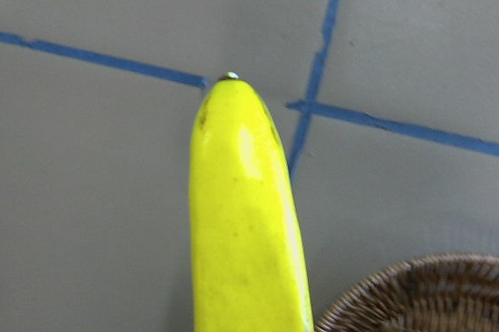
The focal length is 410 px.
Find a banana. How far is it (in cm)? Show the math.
Position in the image: (253, 318)
Opposite edges: (191, 244), (299, 233)
Size in the image = sqrt((299 - 191)^2 + (244 - 233)^2) = 109 px
Actual size ≈ 3.4 cm
Distance from the camera = focal length * actual size / size in the image = 410 * 3.4 / 109 = 12.8 cm
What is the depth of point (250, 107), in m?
0.144
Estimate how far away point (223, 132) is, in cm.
13.6
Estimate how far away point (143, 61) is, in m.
0.361
